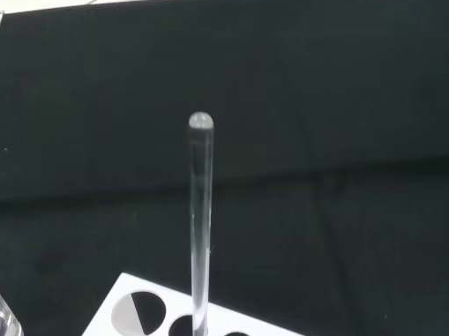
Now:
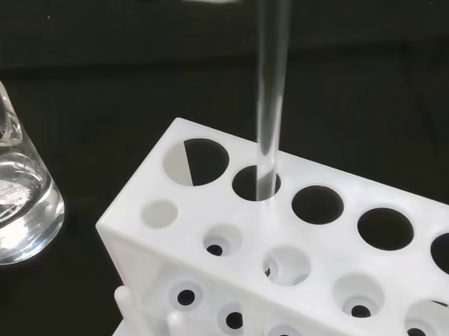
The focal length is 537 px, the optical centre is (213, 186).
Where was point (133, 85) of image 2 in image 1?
[85, 213]
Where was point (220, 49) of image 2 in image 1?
[162, 177]
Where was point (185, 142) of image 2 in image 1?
[131, 294]
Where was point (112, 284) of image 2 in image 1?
out of view
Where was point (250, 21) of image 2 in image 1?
[186, 150]
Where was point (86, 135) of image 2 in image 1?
[43, 264]
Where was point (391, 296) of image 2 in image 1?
out of view
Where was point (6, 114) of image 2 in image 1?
out of view
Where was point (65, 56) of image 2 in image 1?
[23, 186]
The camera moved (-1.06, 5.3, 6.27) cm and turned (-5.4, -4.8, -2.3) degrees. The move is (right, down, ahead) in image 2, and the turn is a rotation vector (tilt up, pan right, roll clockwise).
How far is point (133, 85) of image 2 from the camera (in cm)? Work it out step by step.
Match in image 1: (85, 213)
Lens distortion: small
Without the rotation = (85, 213) rotated by (5.4, 4.8, 2.3) degrees = (132, 158)
Parallax in y = 158 - 85 = 73 px
Pixels from centre = 158 - 186 = -28 px
Depth = (focal length * move down - pixels from centre * move ahead) / parallax = (537 * 5.3 - (-28) * 6.27) / 73 = (2846.1 - (-175.56)) / 73 = 3021.66 / 73 = 41.4 cm
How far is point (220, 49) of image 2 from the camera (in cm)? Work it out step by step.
Match in image 1: (162, 177)
Lens distortion: small
Without the rotation = (162, 177) rotated by (5.4, 4.8, 2.3) degrees = (208, 125)
Parallax in y = 125 - 49 = 76 px
Pixels from centre = 125 - 186 = -61 px
Depth = (focal length * move down - pixels from centre * move ahead) / parallax = (537 * 5.3 - (-61) * 6.27) / 76 = (2846.1 - (-382.47)) / 76 = 3228.57 / 76 = 42.5 cm
